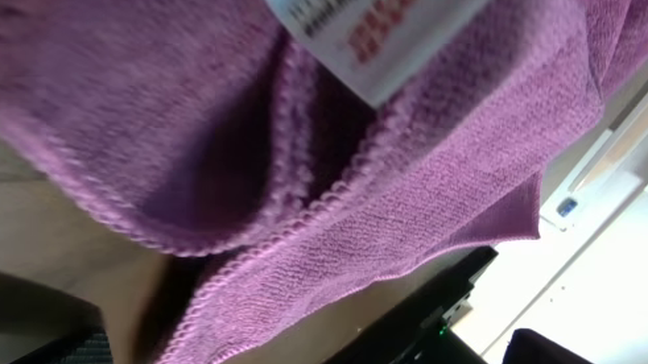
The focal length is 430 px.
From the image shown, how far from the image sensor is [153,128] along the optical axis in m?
0.067

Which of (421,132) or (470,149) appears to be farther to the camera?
(470,149)

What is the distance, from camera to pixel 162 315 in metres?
0.112

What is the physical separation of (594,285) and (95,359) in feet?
13.372

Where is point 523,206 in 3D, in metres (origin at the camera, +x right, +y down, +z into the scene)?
(0.122, 0.015, 0.269)

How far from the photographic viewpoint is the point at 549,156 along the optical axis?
17.7 centimetres

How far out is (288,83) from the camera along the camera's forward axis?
6.8cm

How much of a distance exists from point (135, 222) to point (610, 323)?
13.799 ft

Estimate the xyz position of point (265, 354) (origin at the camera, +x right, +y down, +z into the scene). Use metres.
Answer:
(-0.027, 0.081, 0.197)

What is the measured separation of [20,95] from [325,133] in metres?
0.043

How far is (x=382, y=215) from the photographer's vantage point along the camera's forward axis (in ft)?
0.489

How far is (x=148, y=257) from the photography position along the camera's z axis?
0.092 m

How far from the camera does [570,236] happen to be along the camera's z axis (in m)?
3.475

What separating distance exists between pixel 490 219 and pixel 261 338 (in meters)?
0.170

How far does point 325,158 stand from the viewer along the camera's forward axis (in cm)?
7.3

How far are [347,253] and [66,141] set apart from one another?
107 millimetres

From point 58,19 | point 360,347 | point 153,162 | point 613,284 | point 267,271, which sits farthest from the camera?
point 613,284

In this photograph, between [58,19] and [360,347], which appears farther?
[360,347]

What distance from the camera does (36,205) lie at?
0.064 metres

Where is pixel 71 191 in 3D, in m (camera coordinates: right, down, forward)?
(-0.037, 0.001, 0.061)

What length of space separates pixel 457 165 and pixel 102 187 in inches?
4.69

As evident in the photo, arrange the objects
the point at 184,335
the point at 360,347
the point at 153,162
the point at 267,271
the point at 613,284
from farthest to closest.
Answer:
the point at 613,284 > the point at 360,347 > the point at 267,271 > the point at 184,335 > the point at 153,162
